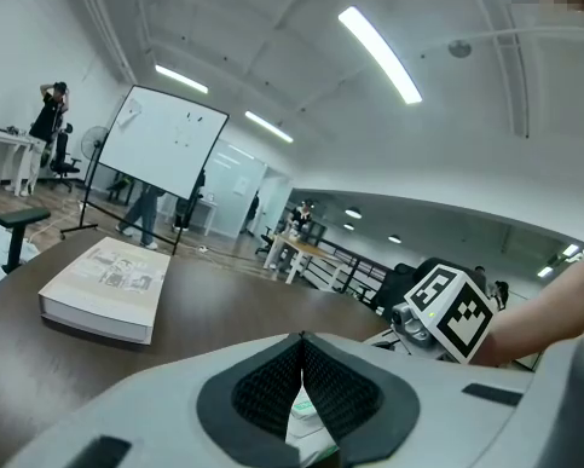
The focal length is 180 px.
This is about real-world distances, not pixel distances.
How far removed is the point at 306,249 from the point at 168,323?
2572 millimetres

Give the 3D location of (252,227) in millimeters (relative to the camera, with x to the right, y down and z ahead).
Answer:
(-1212, -188, 5499)

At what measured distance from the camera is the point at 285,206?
5.337 metres

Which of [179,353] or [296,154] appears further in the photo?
[296,154]

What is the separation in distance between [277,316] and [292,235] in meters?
2.711

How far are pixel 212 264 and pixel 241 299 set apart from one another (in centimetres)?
237.5

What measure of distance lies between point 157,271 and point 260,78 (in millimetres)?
4708

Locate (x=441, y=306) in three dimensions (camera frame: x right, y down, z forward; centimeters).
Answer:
(12.8, 6.1, 12.3)

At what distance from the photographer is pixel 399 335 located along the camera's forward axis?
0.574 ft

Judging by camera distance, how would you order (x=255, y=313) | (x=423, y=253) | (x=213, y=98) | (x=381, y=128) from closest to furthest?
(x=255, y=313), (x=381, y=128), (x=213, y=98), (x=423, y=253)

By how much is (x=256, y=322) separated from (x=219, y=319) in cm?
8.8

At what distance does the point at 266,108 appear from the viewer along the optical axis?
14.017 feet

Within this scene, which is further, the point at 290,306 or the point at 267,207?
the point at 267,207

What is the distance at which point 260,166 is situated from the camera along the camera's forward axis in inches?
197.42

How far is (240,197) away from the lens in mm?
4954

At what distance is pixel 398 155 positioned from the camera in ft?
9.589

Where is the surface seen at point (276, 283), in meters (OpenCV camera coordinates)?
(-0.061, 0.192, 0.689)

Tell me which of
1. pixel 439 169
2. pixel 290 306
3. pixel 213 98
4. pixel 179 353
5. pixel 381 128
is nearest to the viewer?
pixel 179 353

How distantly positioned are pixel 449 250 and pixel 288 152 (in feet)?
17.815

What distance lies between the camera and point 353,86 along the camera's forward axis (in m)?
2.674

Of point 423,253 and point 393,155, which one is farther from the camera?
point 423,253

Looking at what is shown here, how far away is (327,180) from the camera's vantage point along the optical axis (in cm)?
445.9

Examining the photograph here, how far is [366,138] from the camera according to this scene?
371.9 cm
